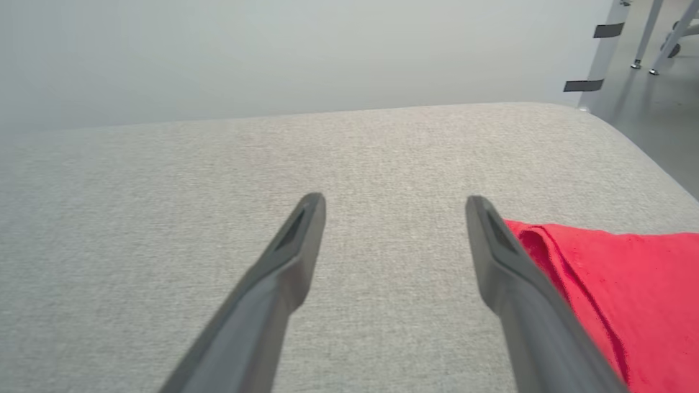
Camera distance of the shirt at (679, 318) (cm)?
The shirt at (679, 318) sits about 16.2 cm away.
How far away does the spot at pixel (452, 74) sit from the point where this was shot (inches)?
Roughly 22.5 in from the viewpoint.
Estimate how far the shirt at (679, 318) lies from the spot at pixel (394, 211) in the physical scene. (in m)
0.175 m
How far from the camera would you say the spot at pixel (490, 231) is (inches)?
It's roughly 3.5 in from the lens.
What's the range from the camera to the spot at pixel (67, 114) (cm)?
The camera is 67.8 cm from the spot at pixel (67, 114).
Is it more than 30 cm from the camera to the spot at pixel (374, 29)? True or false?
true
